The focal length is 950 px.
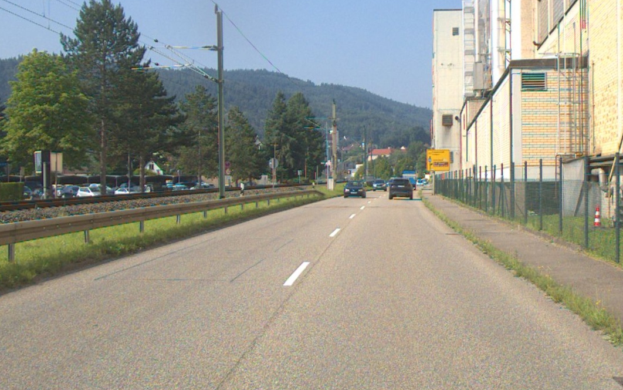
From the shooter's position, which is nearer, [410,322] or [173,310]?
[410,322]

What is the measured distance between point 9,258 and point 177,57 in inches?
1384

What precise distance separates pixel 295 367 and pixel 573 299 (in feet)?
16.3

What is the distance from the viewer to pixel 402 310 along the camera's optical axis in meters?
11.4

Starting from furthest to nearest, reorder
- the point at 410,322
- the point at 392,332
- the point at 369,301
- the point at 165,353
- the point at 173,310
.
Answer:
the point at 369,301 > the point at 173,310 > the point at 410,322 > the point at 392,332 > the point at 165,353

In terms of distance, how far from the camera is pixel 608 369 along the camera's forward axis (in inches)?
311

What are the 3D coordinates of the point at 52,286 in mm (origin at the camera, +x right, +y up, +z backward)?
(-3756, -1271, -14179)

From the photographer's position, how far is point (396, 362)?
8154mm

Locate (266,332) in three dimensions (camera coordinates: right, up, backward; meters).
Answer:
(-0.46, -1.34, -9.85)

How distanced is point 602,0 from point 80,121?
5709 centimetres

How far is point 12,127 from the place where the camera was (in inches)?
3069

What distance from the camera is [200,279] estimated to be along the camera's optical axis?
15.0 meters

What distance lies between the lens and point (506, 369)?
7900 mm

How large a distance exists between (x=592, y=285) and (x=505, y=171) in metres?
22.4

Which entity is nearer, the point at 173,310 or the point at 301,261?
the point at 173,310

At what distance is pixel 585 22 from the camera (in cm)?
3186

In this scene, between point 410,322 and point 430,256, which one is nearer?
point 410,322

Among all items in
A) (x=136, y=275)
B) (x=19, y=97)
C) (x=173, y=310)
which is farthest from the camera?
(x=19, y=97)

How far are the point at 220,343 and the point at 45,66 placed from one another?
7301 centimetres

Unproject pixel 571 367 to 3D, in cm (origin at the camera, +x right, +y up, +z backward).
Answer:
(220, -139, -789)

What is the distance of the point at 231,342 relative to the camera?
923 cm

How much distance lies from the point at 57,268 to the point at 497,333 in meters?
8.21

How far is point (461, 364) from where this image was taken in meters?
8.16
